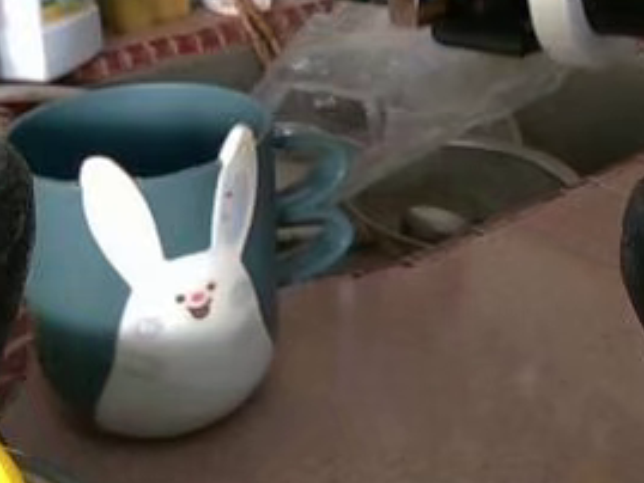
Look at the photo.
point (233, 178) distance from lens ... 275 millimetres
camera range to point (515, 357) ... 346 millimetres
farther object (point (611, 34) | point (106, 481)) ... Point (106, 481)
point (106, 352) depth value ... 290 millimetres
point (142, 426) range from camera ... 306 millimetres
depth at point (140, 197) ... 265 millimetres
